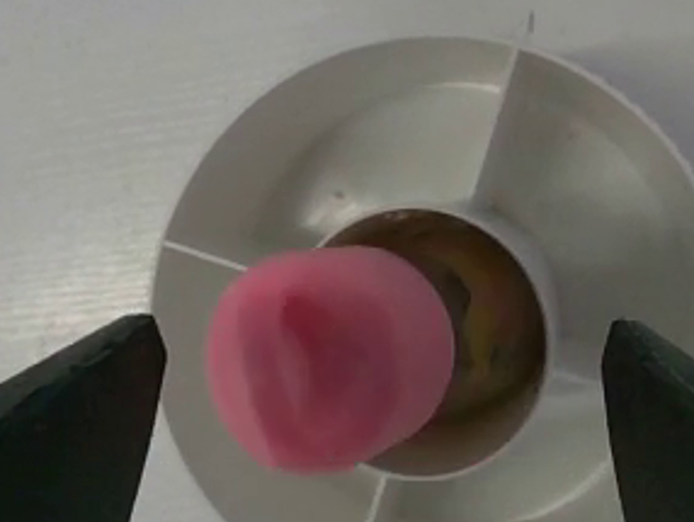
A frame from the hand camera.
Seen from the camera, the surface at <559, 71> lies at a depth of 23 cm.
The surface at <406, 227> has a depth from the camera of 21 cm.
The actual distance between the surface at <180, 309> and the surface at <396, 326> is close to 10 cm.
